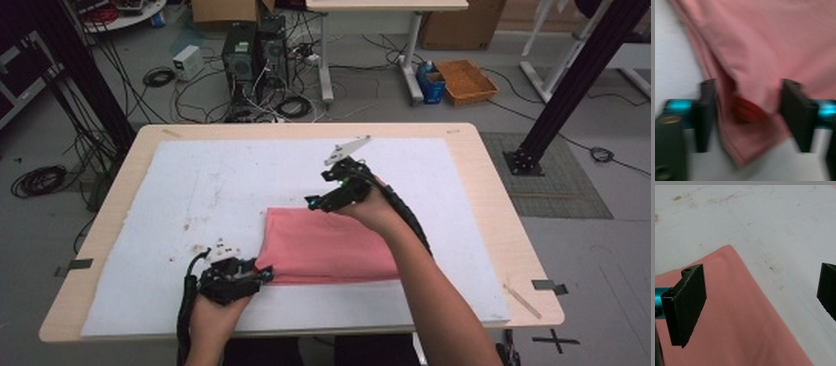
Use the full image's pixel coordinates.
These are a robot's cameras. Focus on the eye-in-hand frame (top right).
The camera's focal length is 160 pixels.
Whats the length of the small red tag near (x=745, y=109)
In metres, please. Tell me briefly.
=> Probably 0.022 m.
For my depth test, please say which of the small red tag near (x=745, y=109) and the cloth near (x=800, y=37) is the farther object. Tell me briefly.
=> The cloth, I'd say.
